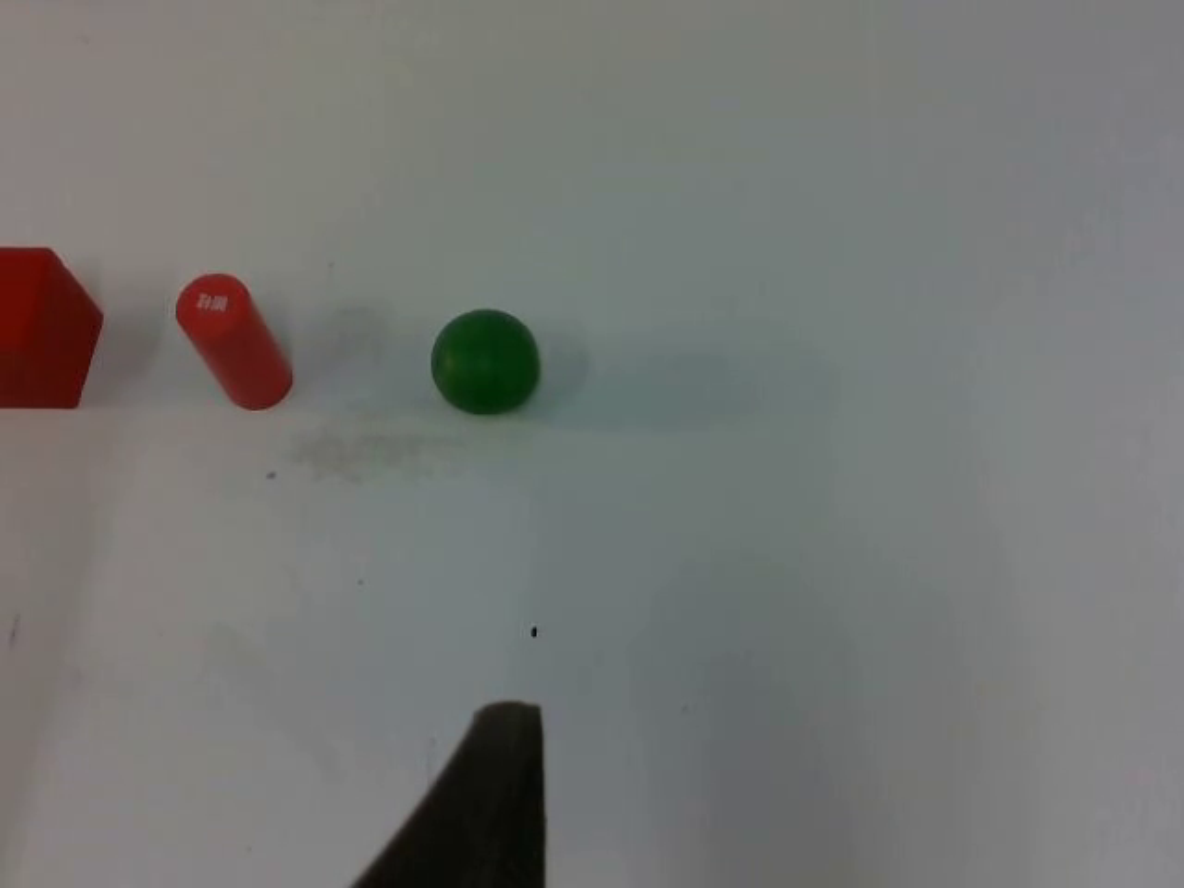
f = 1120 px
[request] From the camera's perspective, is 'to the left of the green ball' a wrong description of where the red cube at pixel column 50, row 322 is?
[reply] No.
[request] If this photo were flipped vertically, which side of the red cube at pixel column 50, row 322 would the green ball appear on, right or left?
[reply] Right.
